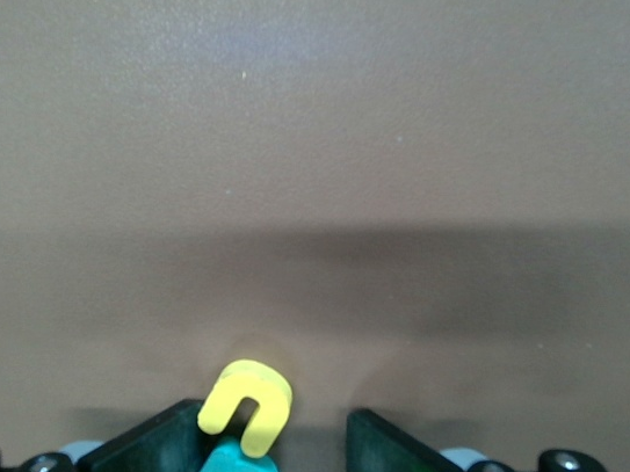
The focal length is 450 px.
What distance is the surface at 607,224 from the camera at? Tell me briefly.
Answer:
Around 12 centimetres.
Could you check if the surface at 610,22 is closer to the camera than 15 centimetres? True or false?
Answer:
True.
What's the range from the camera to the surface at 265,63? Tell me briefly.
Answer:
Somewhere near 12 centimetres.
Are the camera and the surface at 250,324 more than 29 centimetres apart? True or false?
Answer:
False.
